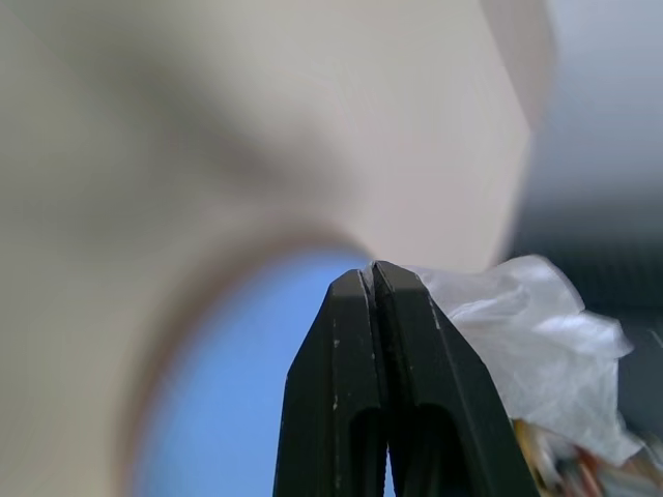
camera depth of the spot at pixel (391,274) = 83 mm
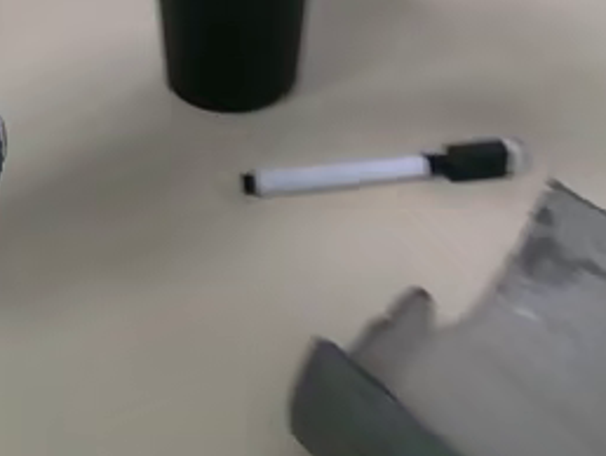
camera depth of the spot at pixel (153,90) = 386 mm
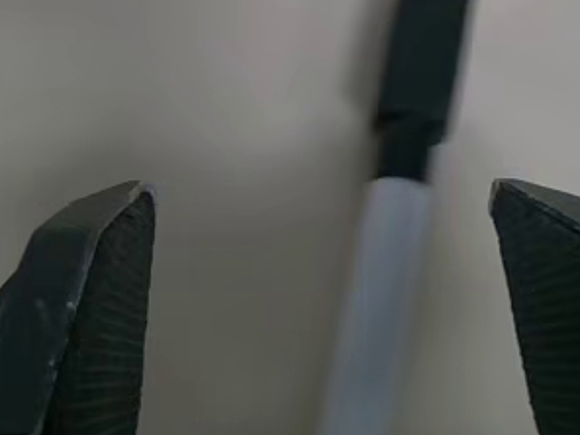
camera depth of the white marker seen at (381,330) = 115 mm
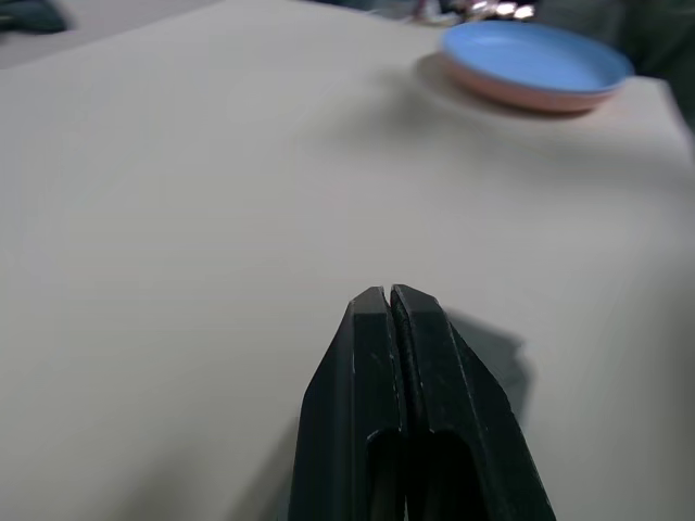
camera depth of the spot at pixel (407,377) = 67 mm
